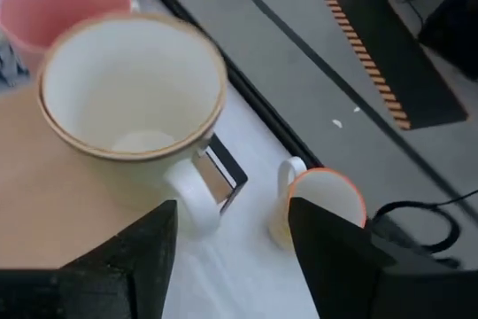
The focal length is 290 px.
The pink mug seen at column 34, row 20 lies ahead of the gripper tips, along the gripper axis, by 5.1 in.
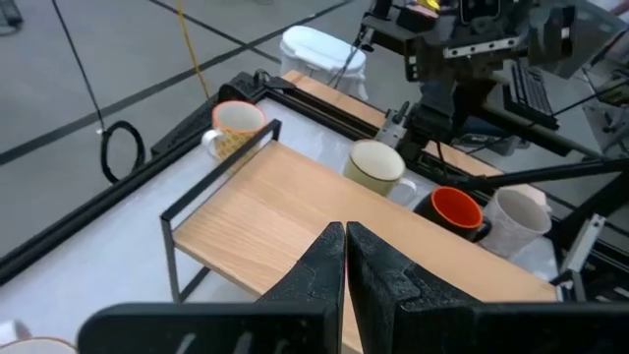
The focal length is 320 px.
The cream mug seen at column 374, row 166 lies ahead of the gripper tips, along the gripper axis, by 15.7 in.
